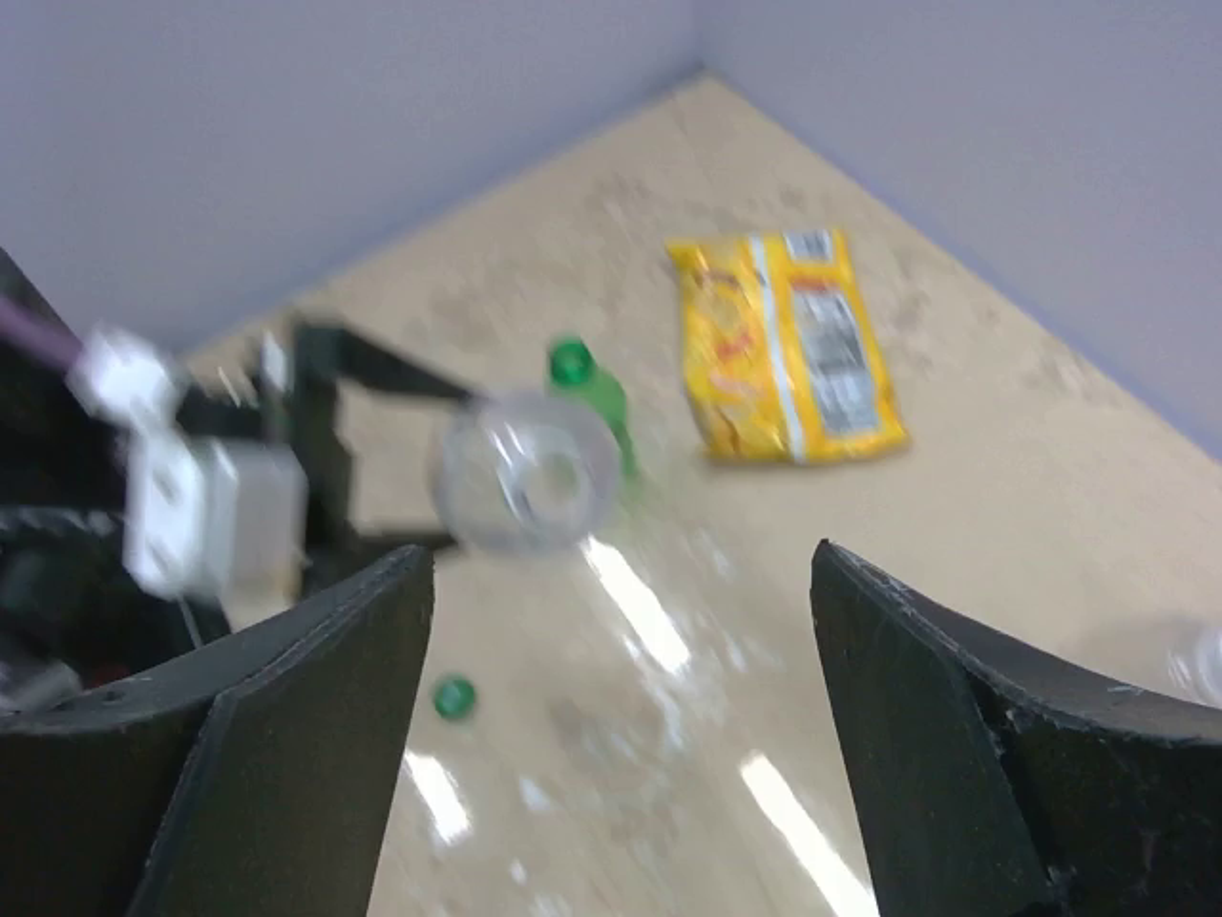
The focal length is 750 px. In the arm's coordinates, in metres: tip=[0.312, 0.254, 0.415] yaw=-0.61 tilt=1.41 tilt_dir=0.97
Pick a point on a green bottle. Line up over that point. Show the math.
Green bottle: pixel (575, 377)
Spot straight below the gripper: (682, 804)
Offset right in the picture ≈ -0.057 m
Offset up in the picture ≈ 0.247 m
Picture right, in the arm's axes = (cos(yaw), sin(yaw)) = (cos(-0.61), sin(-0.61)) = (0.820, -0.573)
Picture up, in the arm's axes = (-sin(yaw), cos(yaw)) = (0.573, 0.820)
Move = offset right * picture right + offset up * picture up = -0.057 * (0.820, -0.573) + 0.247 * (0.573, 0.820) = (0.095, 0.235) m
New position = tip + move = (0.312, 0.254) + (0.095, 0.235) = (0.407, 0.489) m
Distance to move = sqrt(0.095^2 + 0.235^2) = 0.253 m
Lined up before moving (within 0.02 m)? 0.253 >= 0.02, so no
